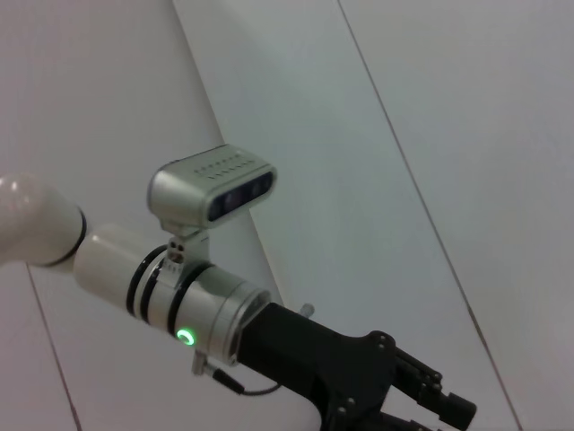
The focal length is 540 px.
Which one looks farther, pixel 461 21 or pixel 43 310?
pixel 43 310

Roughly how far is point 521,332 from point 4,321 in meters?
0.705

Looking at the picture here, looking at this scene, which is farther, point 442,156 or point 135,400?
point 135,400

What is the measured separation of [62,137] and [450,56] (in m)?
0.648

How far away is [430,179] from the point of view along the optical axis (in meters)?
0.683

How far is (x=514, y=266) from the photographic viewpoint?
0.624m

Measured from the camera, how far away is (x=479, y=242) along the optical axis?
0.650 m

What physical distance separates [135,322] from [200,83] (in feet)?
1.612

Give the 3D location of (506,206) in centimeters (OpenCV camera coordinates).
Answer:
(23.9, -1.1, 61.3)

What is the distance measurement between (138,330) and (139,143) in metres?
0.338

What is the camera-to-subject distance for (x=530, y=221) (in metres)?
0.595

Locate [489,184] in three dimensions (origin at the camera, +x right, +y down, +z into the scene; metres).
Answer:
(0.223, -0.037, 0.621)

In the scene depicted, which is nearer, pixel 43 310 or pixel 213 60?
pixel 43 310

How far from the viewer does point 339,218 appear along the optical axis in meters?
0.845

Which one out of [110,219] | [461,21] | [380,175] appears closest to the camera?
[461,21]

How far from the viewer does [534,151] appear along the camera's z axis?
573 millimetres

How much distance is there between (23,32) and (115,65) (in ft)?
0.513

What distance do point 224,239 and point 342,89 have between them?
1.271 feet

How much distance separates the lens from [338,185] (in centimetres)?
82.7

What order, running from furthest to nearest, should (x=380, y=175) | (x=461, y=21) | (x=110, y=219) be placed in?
(x=110, y=219)
(x=380, y=175)
(x=461, y=21)

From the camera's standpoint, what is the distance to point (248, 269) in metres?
1.025

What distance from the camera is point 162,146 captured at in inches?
39.95

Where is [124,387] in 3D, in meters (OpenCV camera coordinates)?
(-0.262, 0.265, 0.852)
